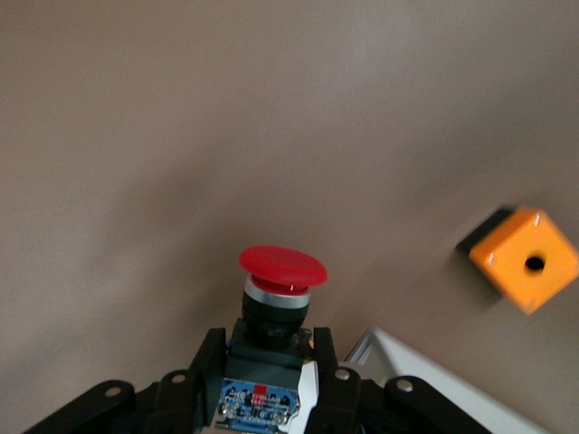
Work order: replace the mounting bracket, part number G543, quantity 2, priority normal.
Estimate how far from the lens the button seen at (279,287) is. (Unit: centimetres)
14.5 cm.
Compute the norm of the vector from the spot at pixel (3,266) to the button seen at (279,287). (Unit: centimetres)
Somewhere around 43.2 cm.
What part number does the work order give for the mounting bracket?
The part number for the mounting bracket is G543.
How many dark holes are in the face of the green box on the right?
One, but the box is orange.
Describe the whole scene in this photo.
A plain, brownish-grey surface with soft shadows fills most of the view. Black mechanical parts and a small blue circuit board sit at the bottom, below a rounded red top with a silver ring. A boxy object with a round dark hole is on the right, and a pale object with a straight edge is at the lower right.
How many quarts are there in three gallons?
There are 12 quarts in three gallons.
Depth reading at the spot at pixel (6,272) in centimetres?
Around 41.4 cm.
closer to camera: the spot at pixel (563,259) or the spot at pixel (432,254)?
The closer one is the spot at pixel (563,259).
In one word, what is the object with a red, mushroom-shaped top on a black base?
Button
